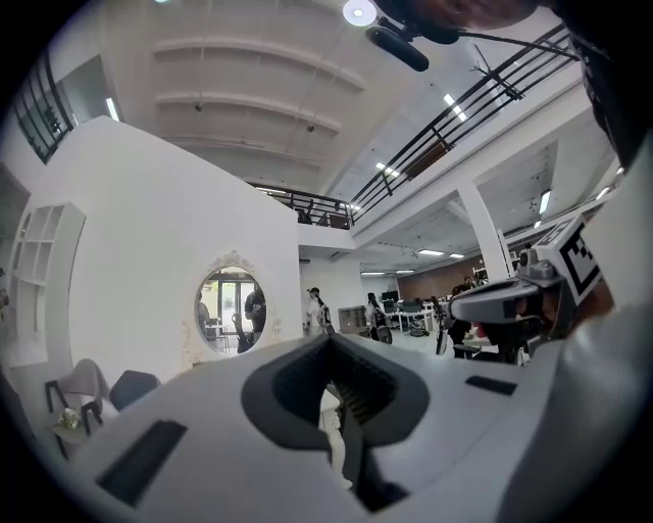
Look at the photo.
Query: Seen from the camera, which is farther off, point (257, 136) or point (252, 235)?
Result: point (257, 136)
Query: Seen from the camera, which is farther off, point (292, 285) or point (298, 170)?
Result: point (298, 170)
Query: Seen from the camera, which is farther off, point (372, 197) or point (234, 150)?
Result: point (234, 150)
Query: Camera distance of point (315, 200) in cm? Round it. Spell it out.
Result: three hundred seventy centimetres
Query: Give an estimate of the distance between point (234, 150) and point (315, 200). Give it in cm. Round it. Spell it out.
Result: three hundred forty-three centimetres
